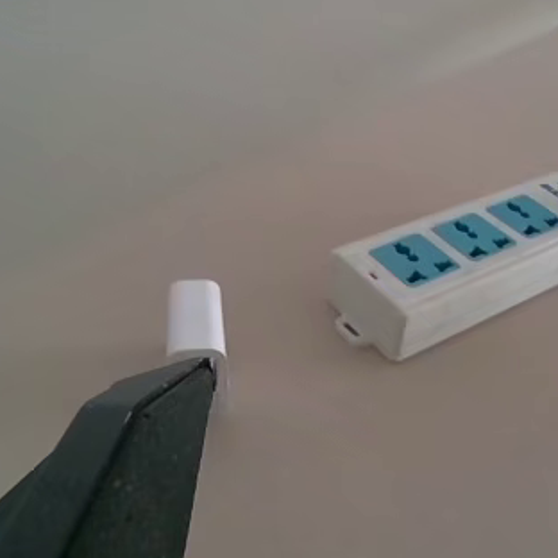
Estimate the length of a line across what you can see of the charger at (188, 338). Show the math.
Actual size ≈ 2.4 cm
Opposite edges: (167, 338), (226, 338)
Apparent size = 226 - 167 = 59 px
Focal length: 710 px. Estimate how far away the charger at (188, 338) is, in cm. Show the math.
Depth = focal length * actual size / apparent size = 710 * 2.4 / 59 = 28.9 cm
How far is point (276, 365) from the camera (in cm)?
33.3
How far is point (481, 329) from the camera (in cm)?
36.9
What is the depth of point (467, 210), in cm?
38.9
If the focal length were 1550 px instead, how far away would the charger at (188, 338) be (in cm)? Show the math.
Depth = focal length * actual size / apparent size = 1550 * 2.4 / 59 = 63.1 cm
